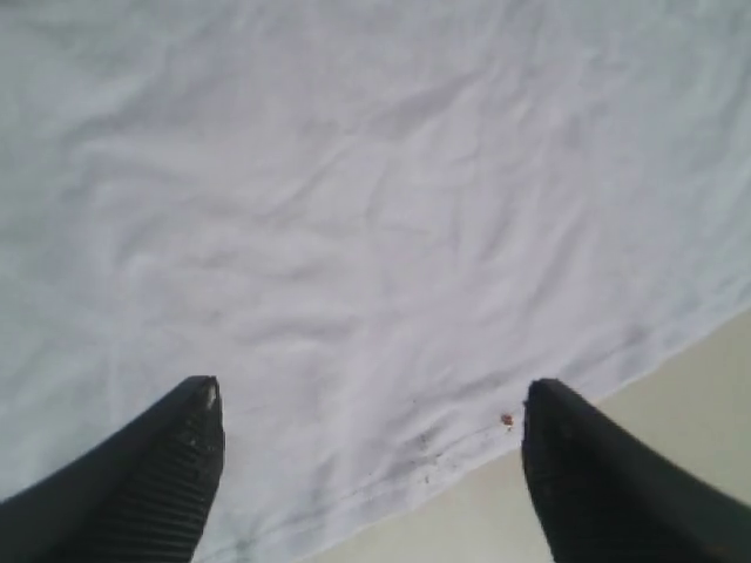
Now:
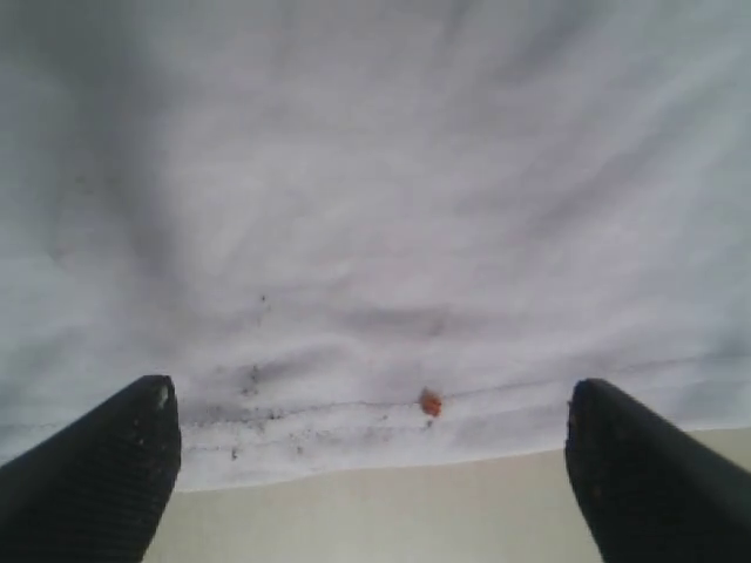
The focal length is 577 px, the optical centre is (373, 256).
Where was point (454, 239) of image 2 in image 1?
[385, 213]
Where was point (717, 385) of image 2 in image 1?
[547, 244]
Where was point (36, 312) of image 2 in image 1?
[192, 319]
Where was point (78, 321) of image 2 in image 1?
[213, 317]
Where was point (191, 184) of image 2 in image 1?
[248, 229]
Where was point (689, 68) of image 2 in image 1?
[466, 94]
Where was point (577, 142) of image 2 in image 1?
[426, 147]
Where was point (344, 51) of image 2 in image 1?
[300, 142]
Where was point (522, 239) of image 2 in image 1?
[418, 202]
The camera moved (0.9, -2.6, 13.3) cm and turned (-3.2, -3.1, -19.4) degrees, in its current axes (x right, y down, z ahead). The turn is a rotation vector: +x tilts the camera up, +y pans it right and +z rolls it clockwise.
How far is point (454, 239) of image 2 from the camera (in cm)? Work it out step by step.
Match in image 1: (385, 213)
Lens distortion: small
Corrected for the turn = (385, 213) rotated by (3.2, 3.1, 19.4) degrees = (435, 193)
Parallax in y = 193 - 239 = -46 px
Pixels from centre = 193 - 256 = -63 px
Depth = (focal length * move down - pixels from centre * move ahead) / parallax = (577 * (-2.6) - (-63) * 13.3) / (-46) = (-1500.2 - (-837.9)) / (-46) = -662.3 / (-46) = 14.4 cm
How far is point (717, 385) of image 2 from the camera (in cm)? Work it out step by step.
Match in image 1: (547, 244)
Lens distortion: small
Corrected for the turn = (547, 244) rotated by (3.2, 3.1, 19.4) degrees = (580, 277)
Parallax in x = 580 - 717 = -137 px
Pixels from centre = 580 - 373 = 207 px
Depth = (focal length * move right - pixels from centre * move ahead) / parallax = (577 * 0.9 - 207 * 13.3) / (-137) = (519.3 - 2753.1) / (-137) = -2233.8 / (-137) = 16.3 cm
